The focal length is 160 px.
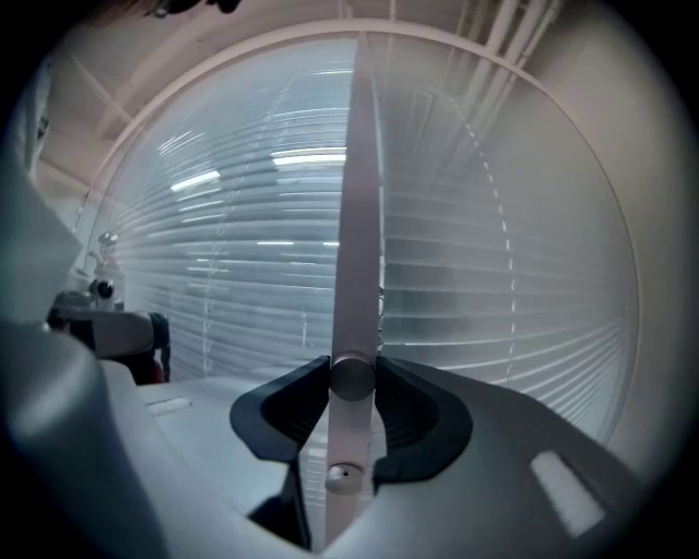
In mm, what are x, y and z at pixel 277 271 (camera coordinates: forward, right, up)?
(155, -72, 6)

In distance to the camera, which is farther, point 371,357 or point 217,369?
point 217,369

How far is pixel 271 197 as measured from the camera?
0.17m

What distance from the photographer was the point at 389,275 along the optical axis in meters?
0.15

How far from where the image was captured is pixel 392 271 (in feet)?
0.48

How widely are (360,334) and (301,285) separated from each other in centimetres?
7.7

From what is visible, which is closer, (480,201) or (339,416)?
(339,416)

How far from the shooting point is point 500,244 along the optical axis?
144 millimetres

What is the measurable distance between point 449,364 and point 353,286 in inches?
4.77

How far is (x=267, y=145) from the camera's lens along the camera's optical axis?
18.7 cm

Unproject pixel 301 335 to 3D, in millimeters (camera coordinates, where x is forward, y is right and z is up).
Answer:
(144, -45, -54)

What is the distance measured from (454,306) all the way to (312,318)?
0.13 m

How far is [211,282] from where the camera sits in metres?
0.16

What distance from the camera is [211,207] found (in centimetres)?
17.7

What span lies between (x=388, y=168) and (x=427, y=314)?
16.2 centimetres

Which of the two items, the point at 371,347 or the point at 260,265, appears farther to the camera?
the point at 260,265

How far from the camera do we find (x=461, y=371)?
5.12 inches

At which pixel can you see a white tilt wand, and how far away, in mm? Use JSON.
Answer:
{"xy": [355, 219], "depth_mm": 112}
